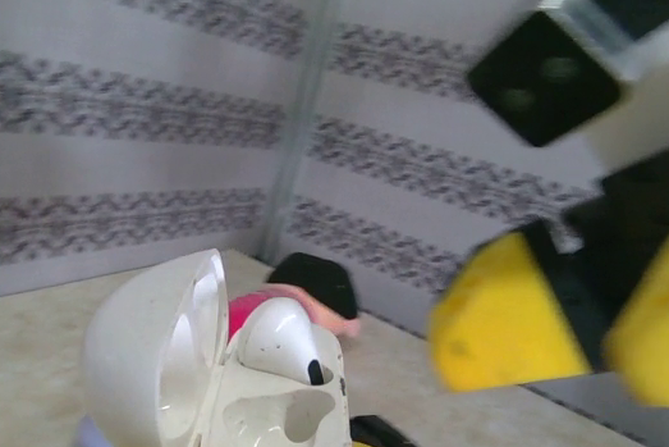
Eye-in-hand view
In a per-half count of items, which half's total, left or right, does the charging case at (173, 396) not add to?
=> Right
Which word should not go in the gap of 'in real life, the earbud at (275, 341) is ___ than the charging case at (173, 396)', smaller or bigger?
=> Bigger
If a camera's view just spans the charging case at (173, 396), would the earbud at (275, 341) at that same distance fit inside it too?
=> Yes
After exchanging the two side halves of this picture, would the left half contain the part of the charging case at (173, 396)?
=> No
